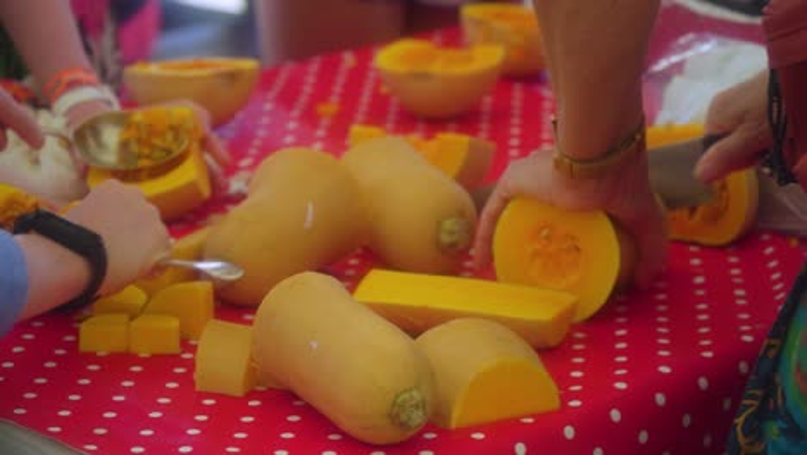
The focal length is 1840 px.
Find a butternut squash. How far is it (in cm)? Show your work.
Location: (468, 302)
Edges: (356, 290), (571, 316)
Size in pixels = sqrt((571 - 356)^2 + (316 - 290)^2) = 217 px
Physical size ≈ 16.6 cm
Distance from the camera = focal length * physical size / size in pixels = 1840 * 16.6 / 217 = 140.8 cm
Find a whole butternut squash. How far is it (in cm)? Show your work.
Location: (342, 359)
Edges: (264, 299), (425, 423)
Size in pixels = sqrt((425 - 264)^2 + (423 - 299)^2) = 203 px
Physical size ≈ 14.1 cm
Distance from the camera = focal length * physical size / size in pixels = 1840 * 14.1 / 203 = 127.8 cm
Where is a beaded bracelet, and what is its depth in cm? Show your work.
Location: (602, 161)
Edges: (556, 169), (644, 142)
Size in pixels = sqrt((644 - 556)^2 + (169 - 142)^2) = 92 px
Physical size ≈ 7.1 cm
Distance from the camera = focal length * physical size / size in pixels = 1840 * 7.1 / 92 = 142.0 cm
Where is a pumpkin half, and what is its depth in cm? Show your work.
Location: (563, 252)
Edges: (495, 230), (630, 274)
Size in pixels = sqrt((630 - 495)^2 + (274 - 230)^2) = 142 px
Physical size ≈ 11.3 cm
Distance from the camera = focal length * physical size / size in pixels = 1840 * 11.3 / 142 = 146.4 cm
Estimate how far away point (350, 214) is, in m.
1.504
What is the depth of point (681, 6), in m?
1.856
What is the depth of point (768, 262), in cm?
155.8
